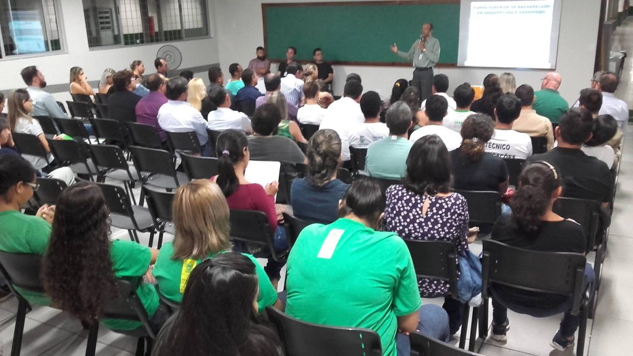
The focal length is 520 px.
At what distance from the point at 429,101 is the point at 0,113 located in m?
3.72

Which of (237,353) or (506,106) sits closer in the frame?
(237,353)

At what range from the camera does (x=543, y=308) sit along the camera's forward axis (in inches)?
93.9

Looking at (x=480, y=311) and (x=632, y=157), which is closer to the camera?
(x=480, y=311)

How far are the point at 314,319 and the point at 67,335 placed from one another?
1.85 m

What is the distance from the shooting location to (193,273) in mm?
1293

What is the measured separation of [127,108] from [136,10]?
16.9 feet

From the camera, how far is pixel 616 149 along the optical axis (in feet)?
14.9

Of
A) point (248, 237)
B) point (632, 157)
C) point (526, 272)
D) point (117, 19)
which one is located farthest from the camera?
point (117, 19)

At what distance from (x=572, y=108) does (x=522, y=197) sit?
55.2 inches

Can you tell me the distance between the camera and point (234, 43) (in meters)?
11.7

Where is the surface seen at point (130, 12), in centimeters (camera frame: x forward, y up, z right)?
(1010, 322, -361)

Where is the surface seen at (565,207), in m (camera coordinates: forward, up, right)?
(2.91, -0.16, 1.39)

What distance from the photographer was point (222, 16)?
1173 cm

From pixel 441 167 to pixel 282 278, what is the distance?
1537 millimetres

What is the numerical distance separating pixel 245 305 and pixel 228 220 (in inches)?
34.3

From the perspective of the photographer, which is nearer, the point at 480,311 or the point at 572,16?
the point at 480,311

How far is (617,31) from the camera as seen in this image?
57.0ft

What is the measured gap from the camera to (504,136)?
12.9 ft

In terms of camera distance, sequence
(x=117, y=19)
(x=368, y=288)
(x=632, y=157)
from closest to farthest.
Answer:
(x=368, y=288) → (x=632, y=157) → (x=117, y=19)

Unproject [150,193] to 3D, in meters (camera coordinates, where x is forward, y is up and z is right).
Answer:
(3.21, -0.10, -1.02)

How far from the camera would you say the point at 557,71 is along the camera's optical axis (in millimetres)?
8703

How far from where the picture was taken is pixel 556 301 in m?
2.35
